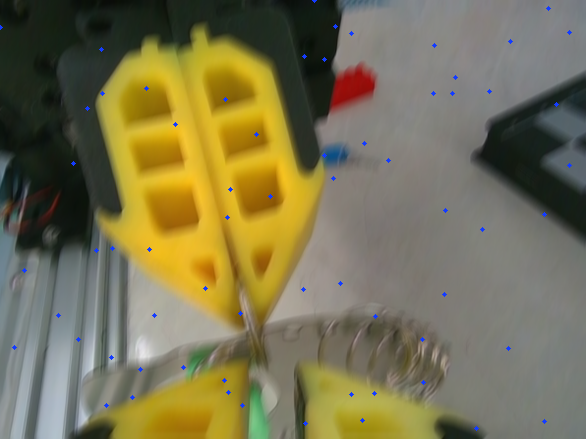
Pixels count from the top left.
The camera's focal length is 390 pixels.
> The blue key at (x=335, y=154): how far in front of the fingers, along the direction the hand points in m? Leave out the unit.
0.332
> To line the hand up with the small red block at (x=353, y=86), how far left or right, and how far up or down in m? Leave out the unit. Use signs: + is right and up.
[0.098, 0.031]
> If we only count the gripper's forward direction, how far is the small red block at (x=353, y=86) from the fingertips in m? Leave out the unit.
0.417
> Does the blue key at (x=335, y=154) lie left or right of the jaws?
right
